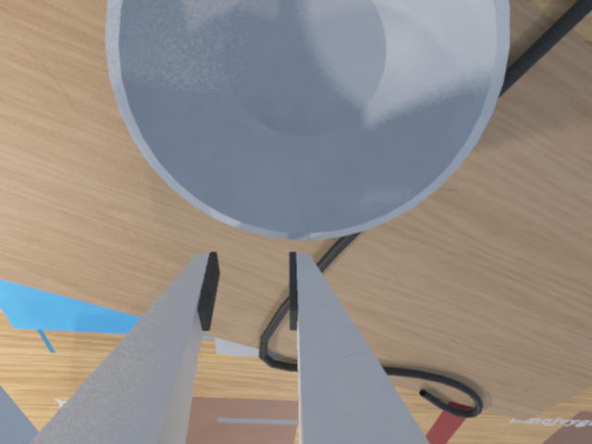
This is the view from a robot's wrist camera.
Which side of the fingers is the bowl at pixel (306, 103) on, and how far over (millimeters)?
From here, 19 millimeters to the right.

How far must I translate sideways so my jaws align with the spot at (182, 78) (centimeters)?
It's 1.9 centimeters to the left.

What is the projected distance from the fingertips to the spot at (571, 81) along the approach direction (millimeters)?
Estimated 35 millimeters.

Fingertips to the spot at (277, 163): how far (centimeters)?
3.6 centimeters from the fingertips.

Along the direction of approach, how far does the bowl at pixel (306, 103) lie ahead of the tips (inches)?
About 1.3 inches along the axis.

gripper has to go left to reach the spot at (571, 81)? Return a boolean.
False

